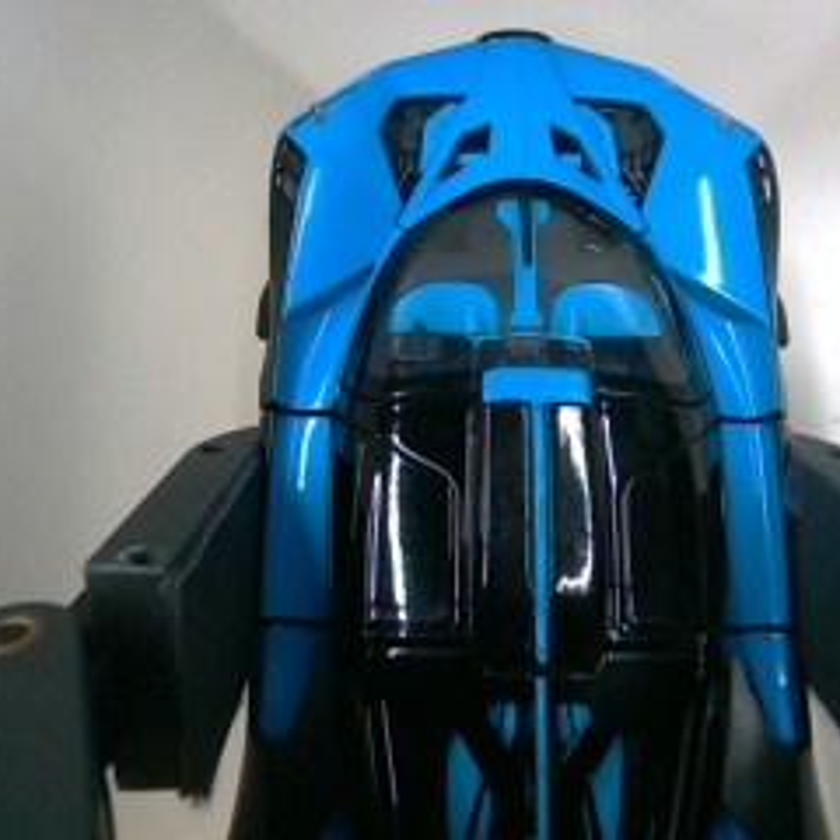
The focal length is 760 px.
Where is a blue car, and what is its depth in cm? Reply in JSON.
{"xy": [519, 327], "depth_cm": 8.6}
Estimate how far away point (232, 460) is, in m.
0.087
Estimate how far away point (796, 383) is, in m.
0.184
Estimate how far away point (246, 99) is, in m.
0.230
